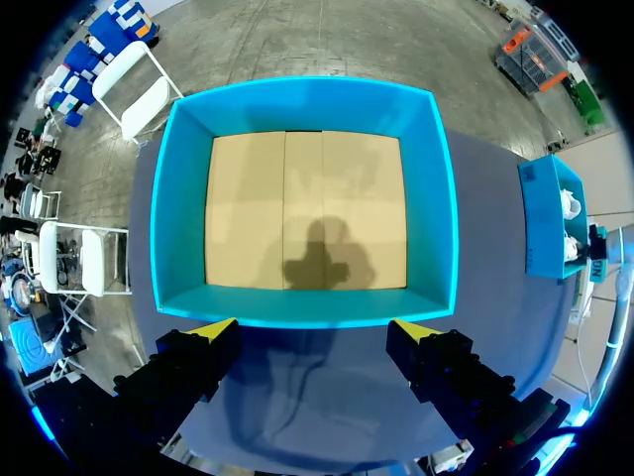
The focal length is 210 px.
lens-to-point at (248, 232) distance - 33.9 centimeters.
d(the point at (474, 235), the point at (414, 294)) - 20.9 centimeters.
camera-to-point at (412, 304) distance - 24.0 centimeters.
